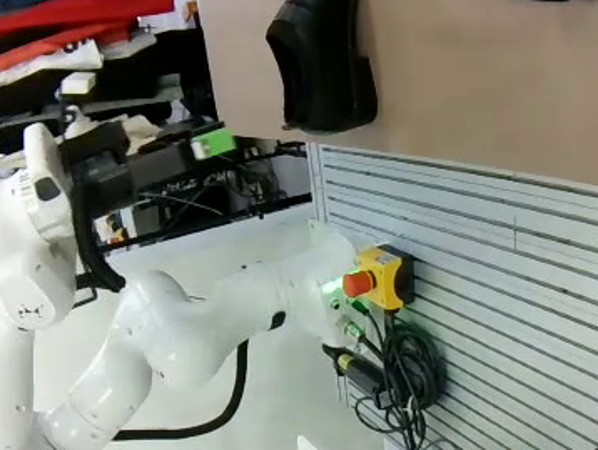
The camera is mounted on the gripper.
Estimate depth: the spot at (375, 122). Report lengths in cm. It's roughly 67.6 centimetres from the lens.
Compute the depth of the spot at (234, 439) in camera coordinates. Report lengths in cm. That's 165.4 centimetres.
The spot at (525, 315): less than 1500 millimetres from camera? yes
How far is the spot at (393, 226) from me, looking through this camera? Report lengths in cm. It's 94.2 centimetres away.
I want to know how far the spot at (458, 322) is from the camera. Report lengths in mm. Its depth is about 848 millimetres.
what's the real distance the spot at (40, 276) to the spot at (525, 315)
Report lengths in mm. About 568 millimetres.
